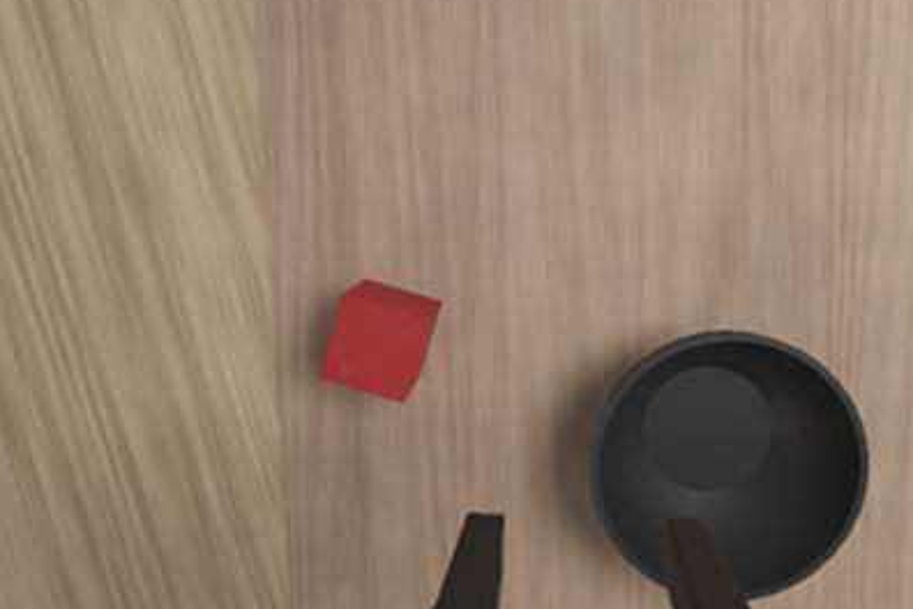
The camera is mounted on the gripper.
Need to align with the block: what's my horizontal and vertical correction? Approximately 6.8 centimetres left and 1.3 centimetres up.
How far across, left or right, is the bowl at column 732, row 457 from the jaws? Around 6.7 centimetres right.
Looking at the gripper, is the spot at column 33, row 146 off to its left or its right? Left, that's it.
